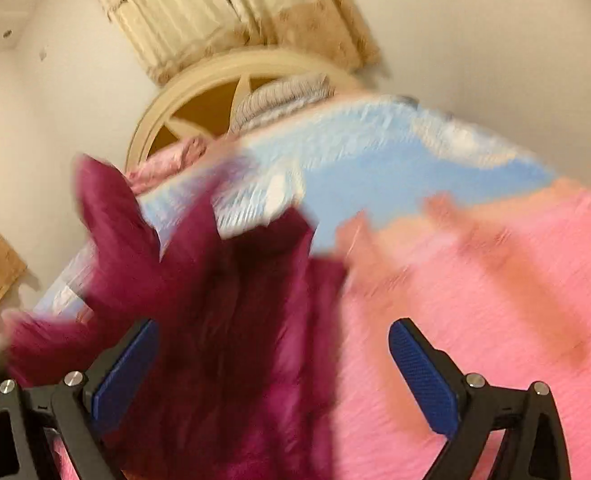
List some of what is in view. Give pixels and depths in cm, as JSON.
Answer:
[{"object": "striped pillow", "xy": [284, 97], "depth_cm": 135.0}, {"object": "cream headboard", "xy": [199, 111], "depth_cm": 159.3}, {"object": "jacket", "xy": [226, 335], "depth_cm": 25.0}]

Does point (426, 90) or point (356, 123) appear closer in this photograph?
point (356, 123)

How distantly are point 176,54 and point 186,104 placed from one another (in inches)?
14.82

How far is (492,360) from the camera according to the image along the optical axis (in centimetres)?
15.1

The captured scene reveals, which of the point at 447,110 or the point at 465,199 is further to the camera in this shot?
the point at 447,110

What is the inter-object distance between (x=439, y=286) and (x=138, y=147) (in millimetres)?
2054

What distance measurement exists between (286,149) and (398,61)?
1297 mm

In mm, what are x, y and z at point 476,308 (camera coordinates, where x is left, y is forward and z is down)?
(-151, 191, 56)

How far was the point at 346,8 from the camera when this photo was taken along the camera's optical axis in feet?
4.069

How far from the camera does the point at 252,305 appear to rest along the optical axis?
27.4 cm

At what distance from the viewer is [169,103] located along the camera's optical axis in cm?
154.7

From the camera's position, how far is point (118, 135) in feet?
5.550

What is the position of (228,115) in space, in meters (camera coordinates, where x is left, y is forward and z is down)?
(0.416, 1.624, -0.803)

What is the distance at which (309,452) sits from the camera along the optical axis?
0.151 meters

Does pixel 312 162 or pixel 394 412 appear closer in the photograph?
pixel 394 412

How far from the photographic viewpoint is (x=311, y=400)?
185 mm

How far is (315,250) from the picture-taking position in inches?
14.07

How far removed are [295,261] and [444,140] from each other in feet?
1.342
